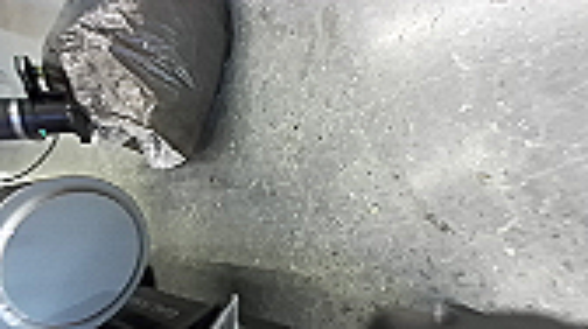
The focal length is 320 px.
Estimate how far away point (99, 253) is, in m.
0.297
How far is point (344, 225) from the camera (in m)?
0.407
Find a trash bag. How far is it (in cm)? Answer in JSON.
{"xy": [134, 50], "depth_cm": 41.7}
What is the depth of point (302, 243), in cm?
44.4
